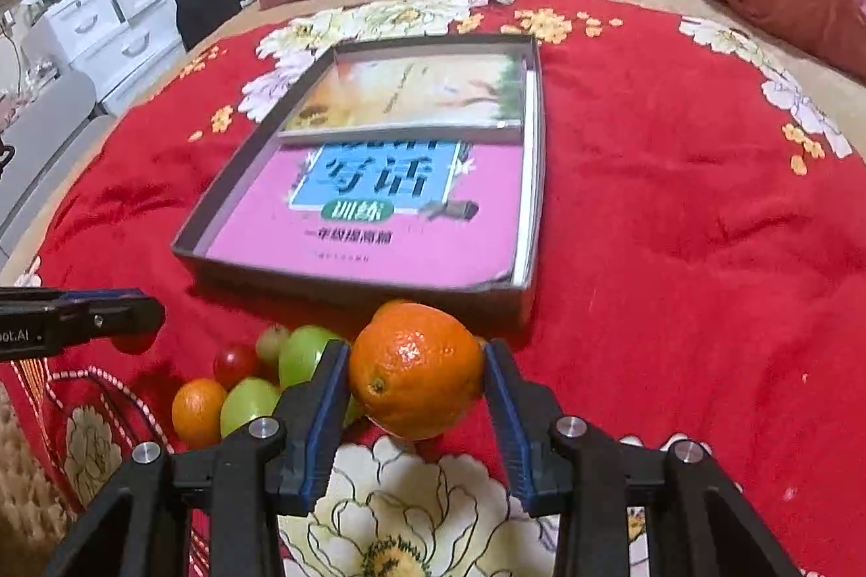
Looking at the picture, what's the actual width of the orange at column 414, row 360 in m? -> approximately 0.038 metres
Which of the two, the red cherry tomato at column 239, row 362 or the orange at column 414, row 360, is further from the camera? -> the red cherry tomato
